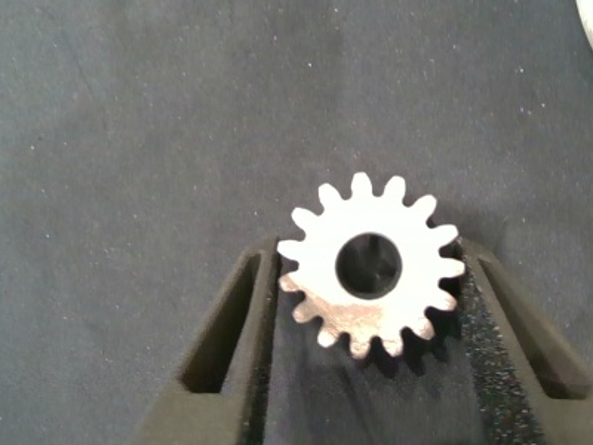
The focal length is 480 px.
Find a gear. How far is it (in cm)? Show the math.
Pixel: (362, 310)
Endpoints: (320, 317), (435, 201)
Size in pixels = √((435 - 320)² + (317 - 201)²) = 163 px
Physical size ≈ 3.7 cm
Depth = focal length × physical size / size in pixels = 480 × 3.7 / 163 = 10.9 cm
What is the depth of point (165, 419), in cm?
7.2
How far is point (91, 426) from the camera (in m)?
0.14
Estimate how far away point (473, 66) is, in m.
0.13
